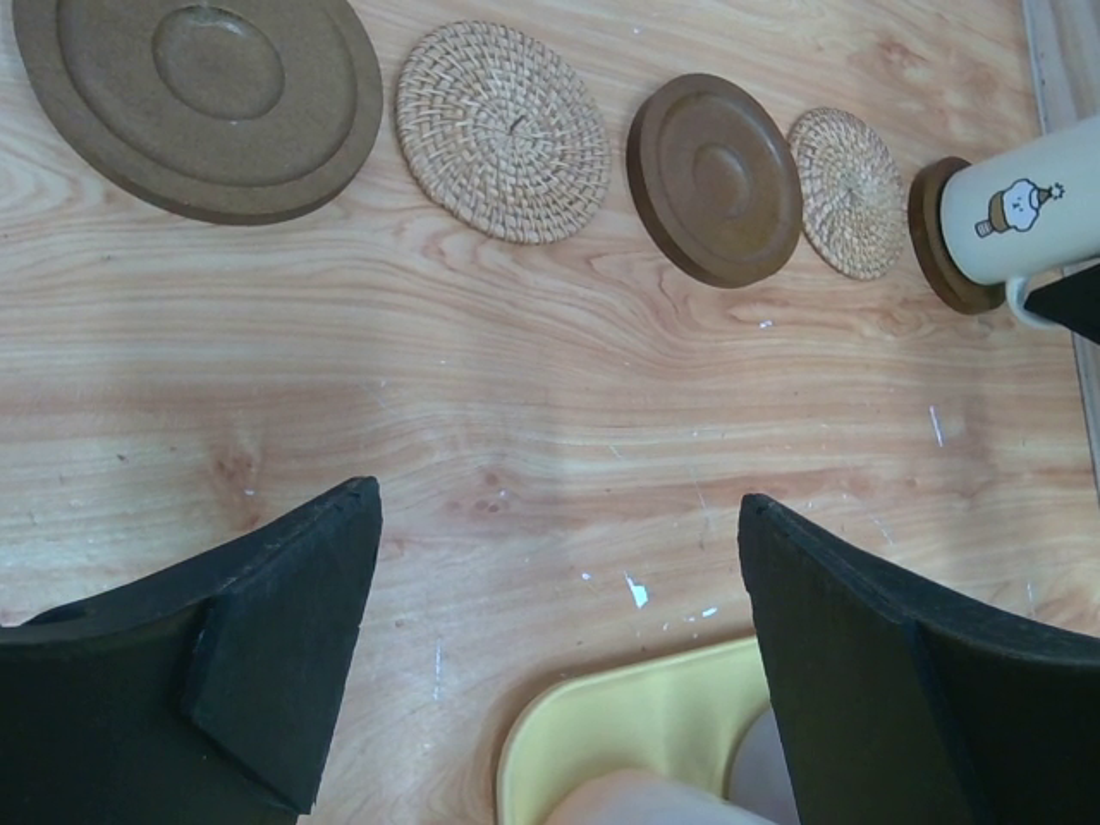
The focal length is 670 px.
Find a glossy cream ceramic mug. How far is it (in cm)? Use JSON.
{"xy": [1018, 210], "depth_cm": 39.8}
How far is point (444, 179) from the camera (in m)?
0.266
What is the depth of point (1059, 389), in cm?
51.4
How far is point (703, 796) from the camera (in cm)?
23.8
